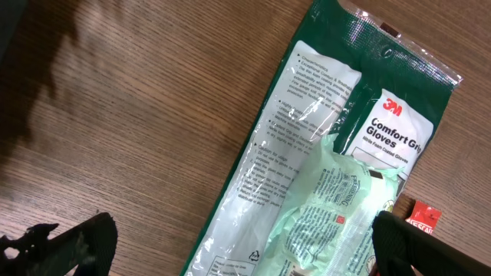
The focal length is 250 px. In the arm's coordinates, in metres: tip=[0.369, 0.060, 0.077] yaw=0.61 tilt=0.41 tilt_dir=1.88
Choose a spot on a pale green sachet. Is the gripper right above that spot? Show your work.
Pale green sachet: at (330, 207)
Spot straight below the gripper: (229, 176)
Gap right in the image ≈ 0.058 m
Gap up in the image ≈ -0.011 m
Image right, in the arm's axes = (cos(yaw), sin(yaw)) = (cos(0.61), sin(0.61)) = (0.820, 0.573)
Image up, in the arm's axes = (-sin(yaw), cos(yaw)) = (-0.573, 0.820)
Move = gap right × image right + gap up × image up = 0.058 × (0.820, 0.573) + (-0.011) × (-0.573, 0.820) = (0.054, 0.024) m
Goal = tip + move = (0.369, 0.060) + (0.054, 0.024) = (0.423, 0.084) m
Distance to move = √(0.054² + 0.024²) = 0.059 m
Lined up (within 0.02 m)? 0.059 ≥ 0.02, so no
